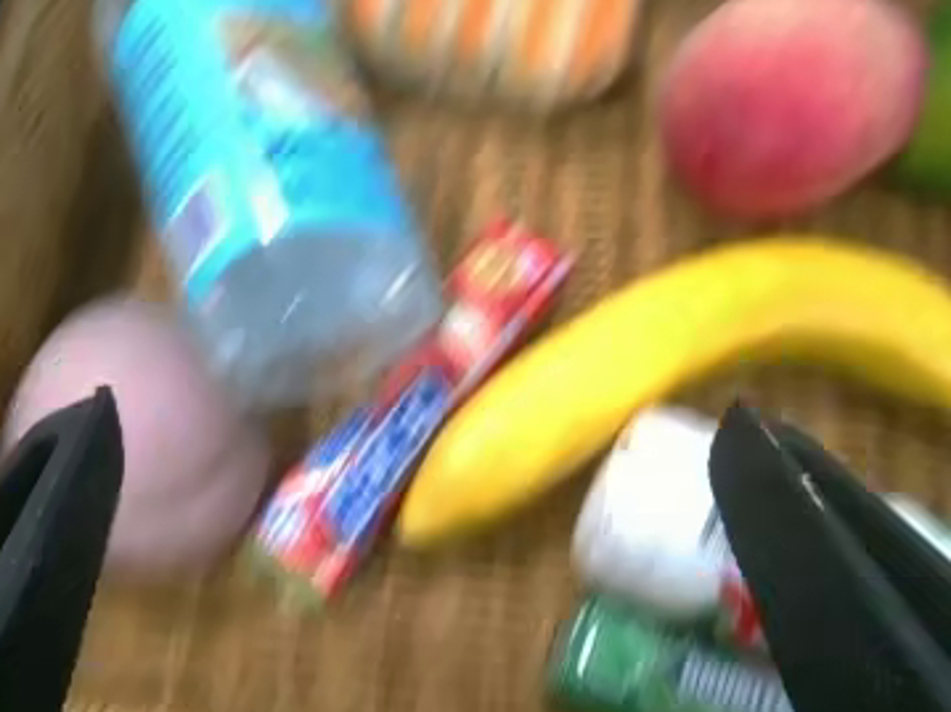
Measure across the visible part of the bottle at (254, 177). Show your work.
True span ≈ 6.5 cm
Opposite edges: (151, 213), (379, 134)
Span in the image = √((379 - 151)² + (213 - 134)²) = 241 px
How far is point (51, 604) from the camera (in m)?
0.103
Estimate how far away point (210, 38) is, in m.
0.221
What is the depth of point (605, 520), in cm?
21.8
